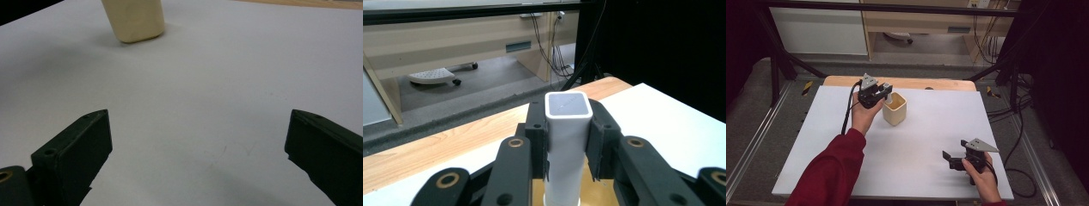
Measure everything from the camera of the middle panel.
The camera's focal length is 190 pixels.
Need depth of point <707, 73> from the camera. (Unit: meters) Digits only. 0.971
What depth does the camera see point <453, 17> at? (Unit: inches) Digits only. 31.9
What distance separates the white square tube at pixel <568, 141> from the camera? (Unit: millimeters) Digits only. 92
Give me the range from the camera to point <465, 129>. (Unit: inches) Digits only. 14.7
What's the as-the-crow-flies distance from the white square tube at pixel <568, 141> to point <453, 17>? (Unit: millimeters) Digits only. 916
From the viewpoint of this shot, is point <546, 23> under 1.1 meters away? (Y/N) N
